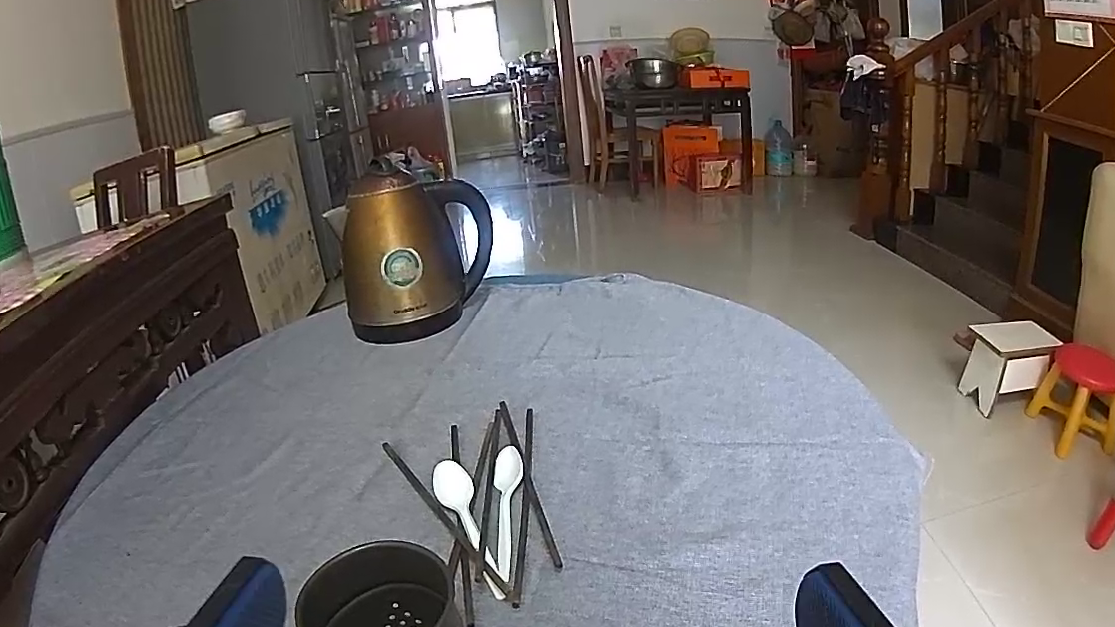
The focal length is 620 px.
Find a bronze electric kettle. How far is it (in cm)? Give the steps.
Pixel: (405, 277)
Endpoints: (397, 167), (434, 332)
Size in pixels = √((434 - 397)² + (332 - 167)²) = 169 px
True size ≈ 22.4 cm
Distance from the camera = focal length · true size / size in pixels = 620 · 22.4 / 169 = 82.2 cm
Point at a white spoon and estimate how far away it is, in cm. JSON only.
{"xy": [450, 479], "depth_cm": 49.1}
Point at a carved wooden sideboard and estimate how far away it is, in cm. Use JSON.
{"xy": [62, 379], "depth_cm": 56.7}
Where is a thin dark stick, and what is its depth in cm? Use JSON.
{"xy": [533, 497], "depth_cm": 48.0}
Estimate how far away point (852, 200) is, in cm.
374.0
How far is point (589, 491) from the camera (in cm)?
49.0
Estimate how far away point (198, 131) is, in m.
2.666
